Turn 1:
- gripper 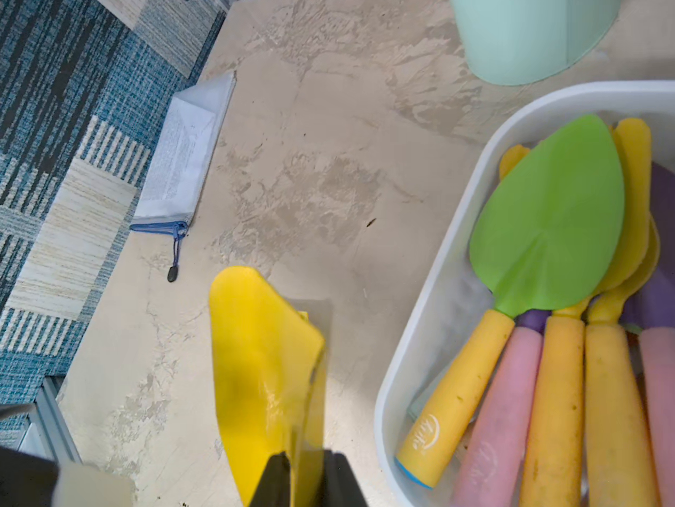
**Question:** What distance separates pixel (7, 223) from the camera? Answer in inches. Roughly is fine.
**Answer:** approximately 20 inches

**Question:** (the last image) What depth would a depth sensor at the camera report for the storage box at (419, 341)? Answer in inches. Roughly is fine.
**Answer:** approximately 9 inches

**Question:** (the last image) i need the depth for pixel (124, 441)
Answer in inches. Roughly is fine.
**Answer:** approximately 17 inches

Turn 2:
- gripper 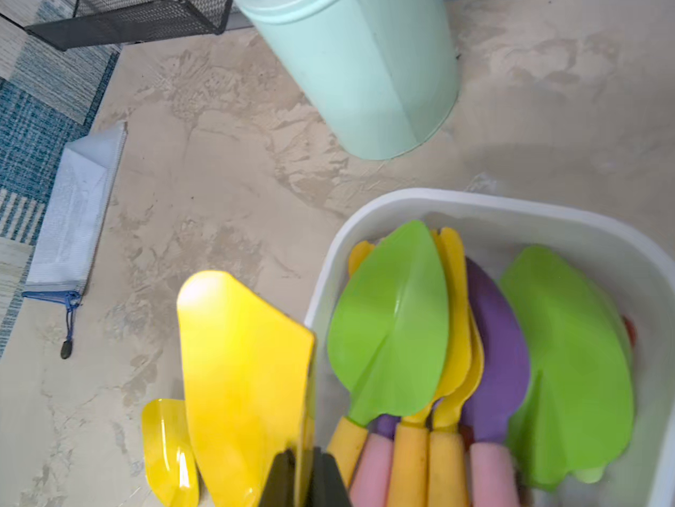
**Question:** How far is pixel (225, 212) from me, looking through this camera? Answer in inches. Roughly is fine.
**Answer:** approximately 14 inches

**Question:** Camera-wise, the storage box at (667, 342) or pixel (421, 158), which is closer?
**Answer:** the storage box at (667, 342)

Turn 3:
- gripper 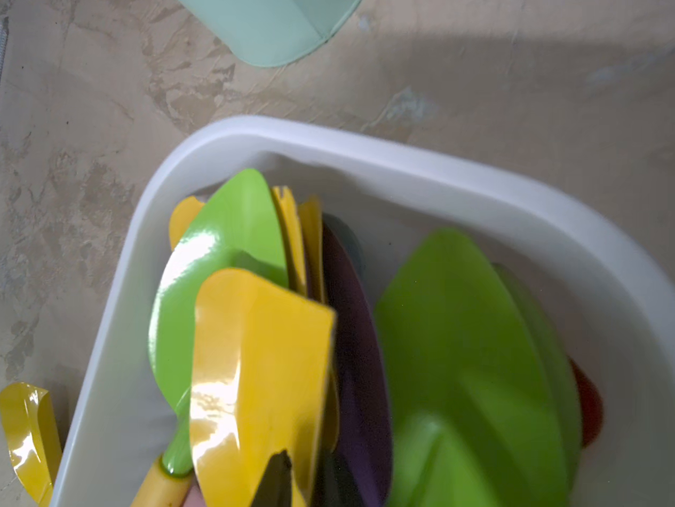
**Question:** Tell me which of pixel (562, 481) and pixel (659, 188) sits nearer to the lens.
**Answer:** pixel (562, 481)

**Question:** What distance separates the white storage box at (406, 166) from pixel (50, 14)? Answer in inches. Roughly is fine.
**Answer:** approximately 17 inches

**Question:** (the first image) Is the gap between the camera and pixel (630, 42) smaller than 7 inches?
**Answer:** nope

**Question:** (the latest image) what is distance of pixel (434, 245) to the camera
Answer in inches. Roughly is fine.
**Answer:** approximately 5 inches

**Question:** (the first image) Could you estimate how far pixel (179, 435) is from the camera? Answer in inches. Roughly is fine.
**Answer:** approximately 15 inches

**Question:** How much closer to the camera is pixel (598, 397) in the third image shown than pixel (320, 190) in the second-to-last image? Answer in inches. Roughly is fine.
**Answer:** 9 inches

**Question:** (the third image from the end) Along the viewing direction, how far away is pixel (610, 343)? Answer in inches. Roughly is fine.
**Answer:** approximately 8 inches

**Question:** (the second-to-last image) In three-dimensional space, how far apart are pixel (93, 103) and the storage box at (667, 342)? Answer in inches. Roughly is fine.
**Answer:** approximately 30 inches

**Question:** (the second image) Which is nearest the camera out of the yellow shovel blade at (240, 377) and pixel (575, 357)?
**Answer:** the yellow shovel blade at (240, 377)

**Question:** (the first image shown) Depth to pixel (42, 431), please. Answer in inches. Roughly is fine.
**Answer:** approximately 22 inches

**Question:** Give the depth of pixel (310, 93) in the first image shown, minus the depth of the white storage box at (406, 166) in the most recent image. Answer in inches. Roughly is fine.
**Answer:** 14 inches

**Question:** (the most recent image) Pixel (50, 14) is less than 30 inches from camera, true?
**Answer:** yep

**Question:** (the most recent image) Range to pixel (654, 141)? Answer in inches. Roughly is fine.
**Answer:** approximately 5 inches

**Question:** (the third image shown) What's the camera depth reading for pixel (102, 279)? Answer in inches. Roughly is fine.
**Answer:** approximately 10 inches

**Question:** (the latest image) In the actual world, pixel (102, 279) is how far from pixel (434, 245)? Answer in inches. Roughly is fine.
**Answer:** approximately 9 inches

